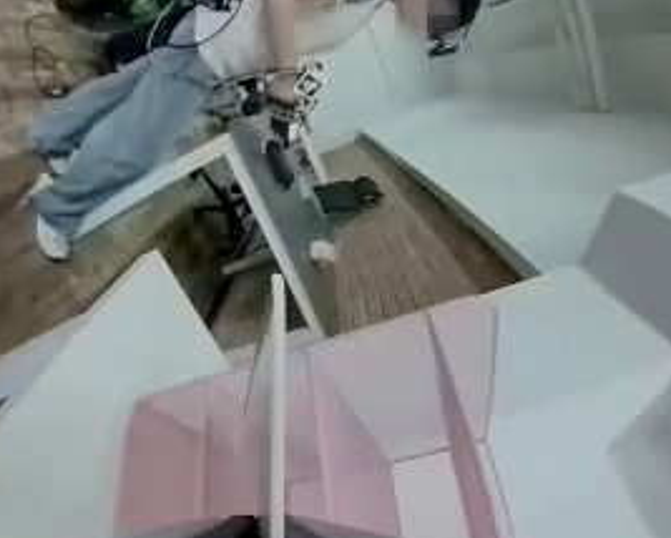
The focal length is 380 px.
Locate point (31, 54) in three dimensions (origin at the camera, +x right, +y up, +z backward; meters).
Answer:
(-1.297, 1.042, -1.289)

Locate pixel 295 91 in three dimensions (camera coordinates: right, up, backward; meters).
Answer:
(-0.101, 0.509, -1.057)

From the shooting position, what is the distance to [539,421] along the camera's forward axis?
25.27 inches

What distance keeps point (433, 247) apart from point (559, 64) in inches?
109.08

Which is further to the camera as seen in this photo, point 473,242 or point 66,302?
point 473,242

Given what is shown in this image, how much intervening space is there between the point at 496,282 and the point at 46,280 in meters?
1.580

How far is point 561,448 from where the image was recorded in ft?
2.182

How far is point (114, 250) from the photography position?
1465 millimetres

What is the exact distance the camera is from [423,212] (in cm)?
224.8

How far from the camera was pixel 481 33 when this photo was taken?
4442mm

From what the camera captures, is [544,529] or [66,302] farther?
[66,302]

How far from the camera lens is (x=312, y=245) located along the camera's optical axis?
1.470 meters

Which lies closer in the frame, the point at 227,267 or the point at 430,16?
the point at 430,16

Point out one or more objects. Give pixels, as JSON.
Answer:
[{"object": "organizer", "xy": [415, 423]}, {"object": "notebook", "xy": [270, 408]}]

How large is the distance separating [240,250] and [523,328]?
6.930 feet

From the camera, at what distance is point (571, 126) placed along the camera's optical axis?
2350 millimetres

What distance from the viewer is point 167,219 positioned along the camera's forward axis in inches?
80.02

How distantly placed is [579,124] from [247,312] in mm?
2418
